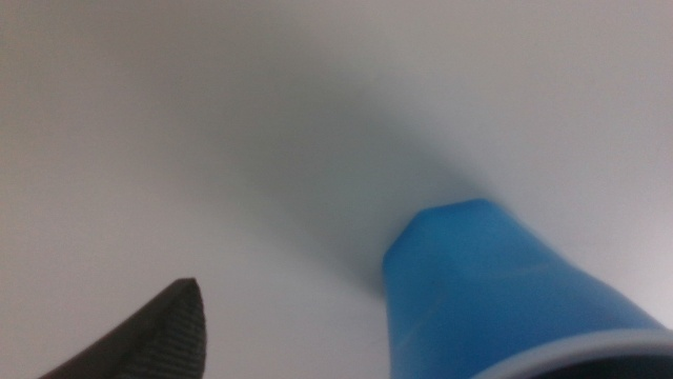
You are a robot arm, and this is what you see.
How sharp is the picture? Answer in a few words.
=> Soft and blurry
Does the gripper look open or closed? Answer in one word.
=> Open
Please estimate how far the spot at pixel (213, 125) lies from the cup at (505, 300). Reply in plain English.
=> They're about 3.4 inches apart.
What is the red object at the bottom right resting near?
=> The object at the bottom right is blue, not red, and it is against a plain pale surface.
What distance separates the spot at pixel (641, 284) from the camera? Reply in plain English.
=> Estimated at 6.1 inches.
